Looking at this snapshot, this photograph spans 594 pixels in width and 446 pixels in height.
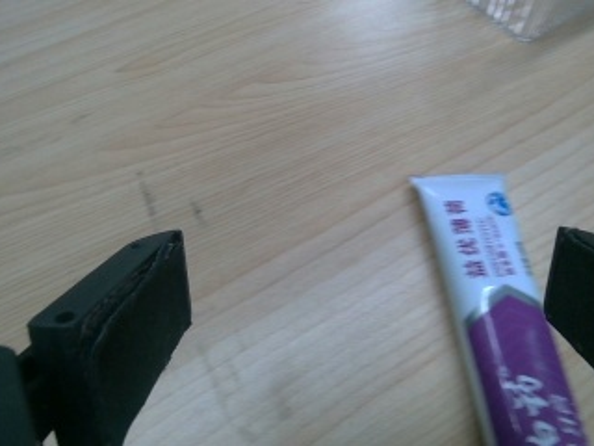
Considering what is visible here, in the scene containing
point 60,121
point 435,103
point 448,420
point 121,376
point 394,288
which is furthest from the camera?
point 60,121

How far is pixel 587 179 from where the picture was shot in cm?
19.0

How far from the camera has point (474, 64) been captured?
0.231 m

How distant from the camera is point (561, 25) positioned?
238 millimetres

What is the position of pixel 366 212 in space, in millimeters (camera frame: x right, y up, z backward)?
(34, 5, -196)

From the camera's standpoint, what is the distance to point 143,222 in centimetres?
20.8

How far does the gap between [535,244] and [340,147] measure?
0.350 feet

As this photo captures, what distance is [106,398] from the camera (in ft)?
0.211

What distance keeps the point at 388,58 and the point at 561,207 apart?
12.9cm

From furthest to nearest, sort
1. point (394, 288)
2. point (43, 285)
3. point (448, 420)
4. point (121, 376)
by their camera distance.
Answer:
point (43, 285)
point (394, 288)
point (448, 420)
point (121, 376)

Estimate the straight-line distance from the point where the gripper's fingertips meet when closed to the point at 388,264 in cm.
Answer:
7.5

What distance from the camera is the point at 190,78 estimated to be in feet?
0.816

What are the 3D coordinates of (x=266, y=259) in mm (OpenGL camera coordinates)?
(-14, -17, -191)

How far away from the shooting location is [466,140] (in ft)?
0.682

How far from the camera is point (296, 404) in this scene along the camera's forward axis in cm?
16.1

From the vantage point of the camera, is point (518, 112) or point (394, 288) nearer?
point (394, 288)

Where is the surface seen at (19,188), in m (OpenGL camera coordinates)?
(-0.148, 0.018, -0.225)

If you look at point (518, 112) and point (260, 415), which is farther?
point (518, 112)

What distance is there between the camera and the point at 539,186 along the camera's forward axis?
0.191m

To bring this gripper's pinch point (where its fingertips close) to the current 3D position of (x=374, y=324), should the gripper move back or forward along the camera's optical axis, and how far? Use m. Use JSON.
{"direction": "forward", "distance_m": 0.059}

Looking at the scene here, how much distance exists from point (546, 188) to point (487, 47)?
10.1cm

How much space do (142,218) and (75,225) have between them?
34 mm

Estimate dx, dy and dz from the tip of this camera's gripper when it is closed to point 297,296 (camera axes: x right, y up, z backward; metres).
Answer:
(-0.017, -0.025, -0.069)

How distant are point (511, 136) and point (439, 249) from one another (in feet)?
0.279

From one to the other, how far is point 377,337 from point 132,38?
24.2 cm

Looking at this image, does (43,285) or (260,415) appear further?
(43,285)

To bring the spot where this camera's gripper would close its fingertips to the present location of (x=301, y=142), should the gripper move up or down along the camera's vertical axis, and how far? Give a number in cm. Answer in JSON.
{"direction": "up", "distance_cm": 5.1}
